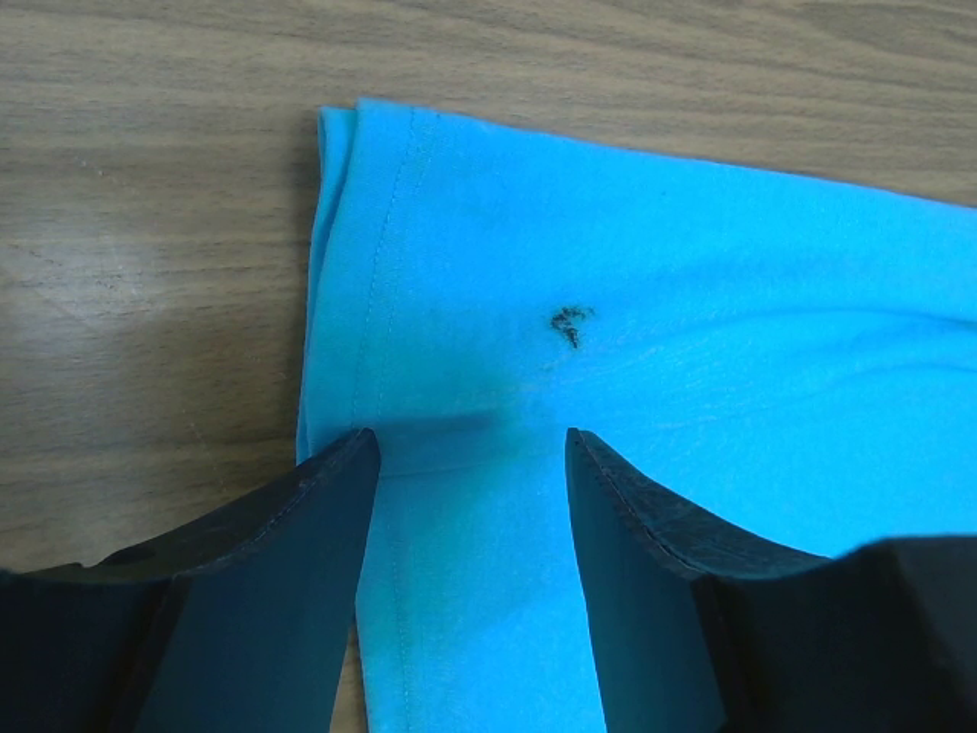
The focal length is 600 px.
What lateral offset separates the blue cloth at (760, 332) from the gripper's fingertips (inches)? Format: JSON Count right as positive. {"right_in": 3.7}
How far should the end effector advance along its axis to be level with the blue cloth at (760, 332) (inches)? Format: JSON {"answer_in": 2.0}
